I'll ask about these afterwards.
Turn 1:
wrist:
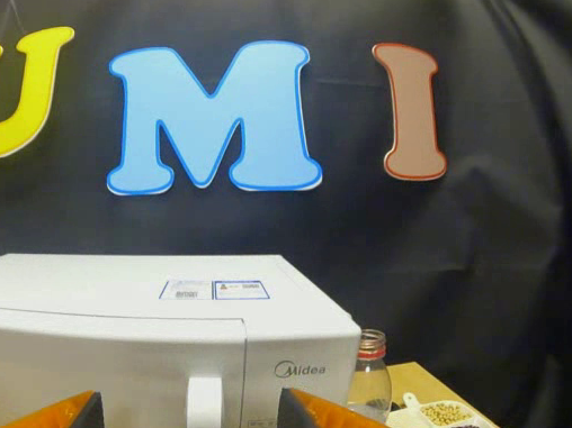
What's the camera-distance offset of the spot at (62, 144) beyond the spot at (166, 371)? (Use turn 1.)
361 mm farther.
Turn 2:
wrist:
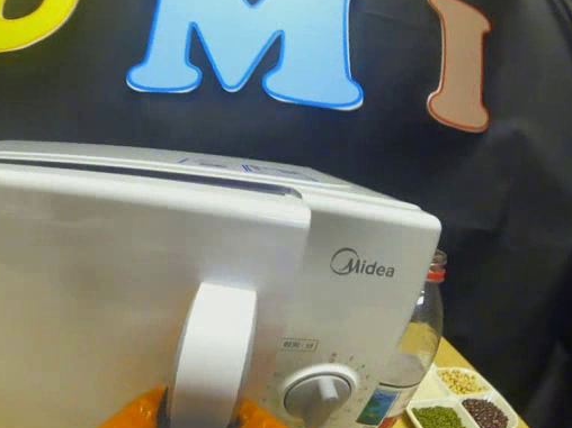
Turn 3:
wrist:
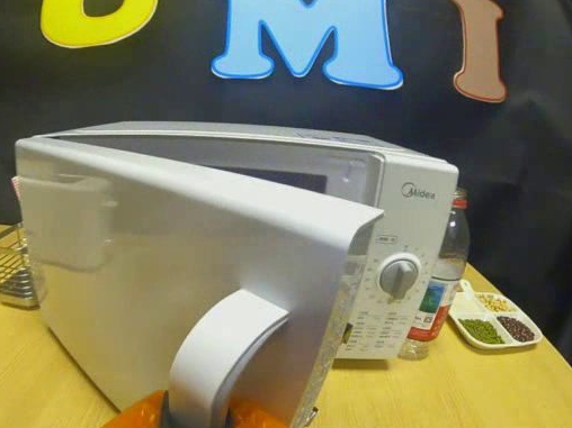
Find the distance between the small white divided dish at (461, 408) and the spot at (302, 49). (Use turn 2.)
It comes to 563 mm.
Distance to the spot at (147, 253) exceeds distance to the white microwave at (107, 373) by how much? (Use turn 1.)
The spot at (147, 253) sits 382 mm further back.
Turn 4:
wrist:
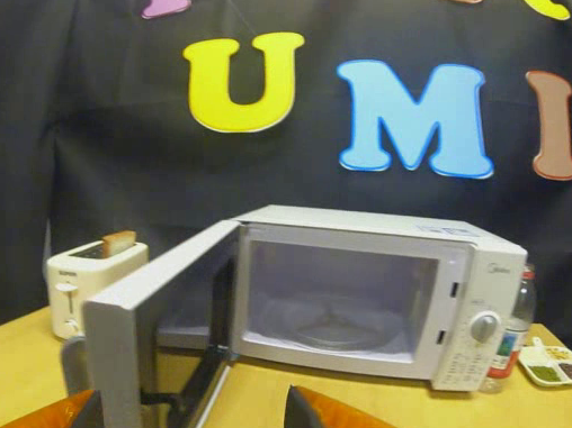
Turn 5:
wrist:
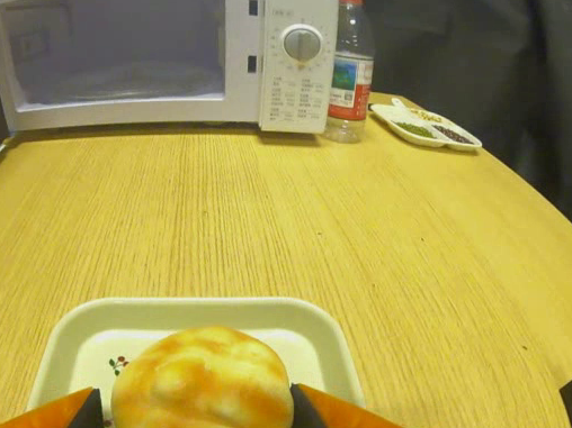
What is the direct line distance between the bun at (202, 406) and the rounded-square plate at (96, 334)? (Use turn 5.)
Close to 94 mm.
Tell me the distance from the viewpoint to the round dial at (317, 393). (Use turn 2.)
It's about 162 mm away.
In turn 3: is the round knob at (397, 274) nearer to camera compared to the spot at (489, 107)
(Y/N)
Y
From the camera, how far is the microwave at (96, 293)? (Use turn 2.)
The camera is 111 mm from the microwave at (96, 293).
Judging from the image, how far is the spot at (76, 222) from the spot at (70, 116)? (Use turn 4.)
Best guess: 390 mm.
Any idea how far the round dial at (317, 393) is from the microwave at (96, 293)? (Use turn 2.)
Looks like 119 mm.
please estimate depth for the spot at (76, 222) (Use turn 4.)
It's roughly 963 mm from the lens.
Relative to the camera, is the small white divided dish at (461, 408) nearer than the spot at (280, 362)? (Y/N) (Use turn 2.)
N
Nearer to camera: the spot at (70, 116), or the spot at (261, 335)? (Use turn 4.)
the spot at (261, 335)
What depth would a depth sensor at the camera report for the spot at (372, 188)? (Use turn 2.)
I'd say 544 mm.
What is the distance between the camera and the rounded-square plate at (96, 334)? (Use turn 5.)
Around 161 mm.
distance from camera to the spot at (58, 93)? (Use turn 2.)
Roughly 470 mm.
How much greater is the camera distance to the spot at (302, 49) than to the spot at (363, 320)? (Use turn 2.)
The gap is 338 mm.
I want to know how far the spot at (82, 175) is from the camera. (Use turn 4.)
Looks like 950 mm.
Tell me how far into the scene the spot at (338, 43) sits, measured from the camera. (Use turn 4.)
It's 816 mm away.
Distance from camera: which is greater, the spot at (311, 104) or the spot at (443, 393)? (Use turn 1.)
The spot at (311, 104) is further away.
